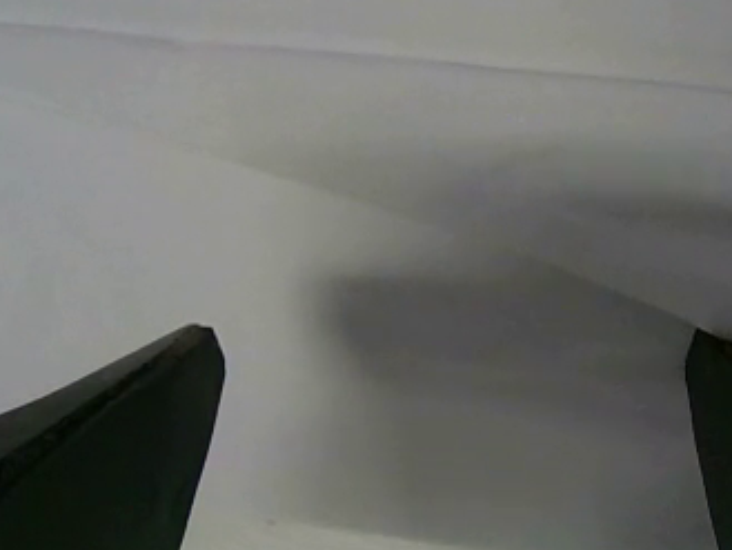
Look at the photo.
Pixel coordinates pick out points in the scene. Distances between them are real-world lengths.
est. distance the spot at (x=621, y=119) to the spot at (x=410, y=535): 10.7 centimeters.
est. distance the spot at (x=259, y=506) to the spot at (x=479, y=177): 10.6 centimeters.
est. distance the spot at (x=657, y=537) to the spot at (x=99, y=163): 14.0 centimeters.
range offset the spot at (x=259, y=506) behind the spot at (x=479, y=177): 6.2 centimeters.
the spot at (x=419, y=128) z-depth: 15.6 centimeters.
